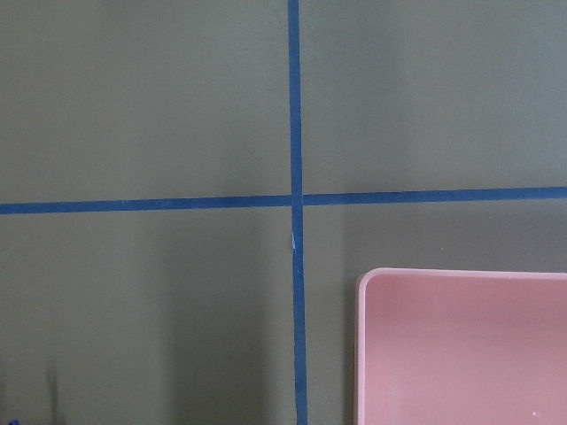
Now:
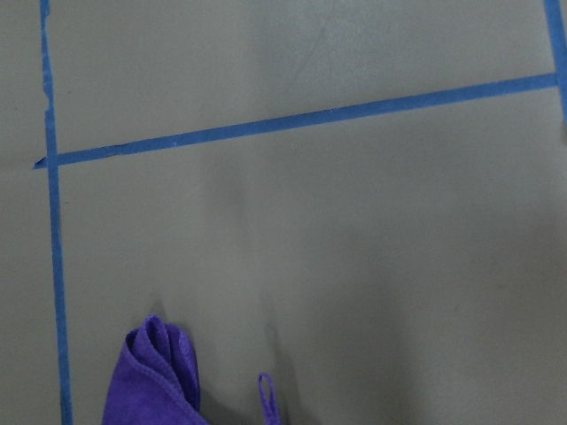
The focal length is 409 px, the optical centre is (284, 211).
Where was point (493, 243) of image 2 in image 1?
[229, 322]
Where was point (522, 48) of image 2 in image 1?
[268, 174]
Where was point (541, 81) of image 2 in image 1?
[279, 202]
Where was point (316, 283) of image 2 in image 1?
[93, 342]
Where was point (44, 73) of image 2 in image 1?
out of view
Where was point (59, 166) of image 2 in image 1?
out of view
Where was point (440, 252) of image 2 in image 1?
[190, 326]
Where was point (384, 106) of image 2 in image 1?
[163, 205]
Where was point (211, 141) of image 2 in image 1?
[22, 214]
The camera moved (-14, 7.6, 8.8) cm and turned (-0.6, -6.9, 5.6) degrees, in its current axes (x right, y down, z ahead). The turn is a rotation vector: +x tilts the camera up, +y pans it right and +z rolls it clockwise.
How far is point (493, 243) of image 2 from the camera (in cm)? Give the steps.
In image 1: (229, 322)
Lens distortion: small
Corrected for the turn = (229, 322) rotated by (0.6, 6.9, -5.6) degrees = (289, 319)
Parallax in x = 289 - 493 = -204 px
Pixels from centre = 289 - 284 = 5 px
Depth = (focal length * move right - pixels from centre * move ahead) / parallax = (409 * (-14) - 5 * 8.8) / (-204) = (-5726 - 44) / (-204) = -5770 / (-204) = 28.3 cm
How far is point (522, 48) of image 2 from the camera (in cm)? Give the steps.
In image 1: (268, 174)
Lens distortion: small
Corrected for the turn = (268, 174) rotated by (0.6, 6.9, -5.6) degrees = (314, 169)
Parallax in x = 314 - 522 = -208 px
Pixels from centre = 314 - 284 = 30 px
Depth = (focal length * move right - pixels from centre * move ahead) / parallax = (409 * (-14) - 30 * 8.8) / (-208) = (-5726 - 264) / (-208) = -5990 / (-208) = 28.8 cm
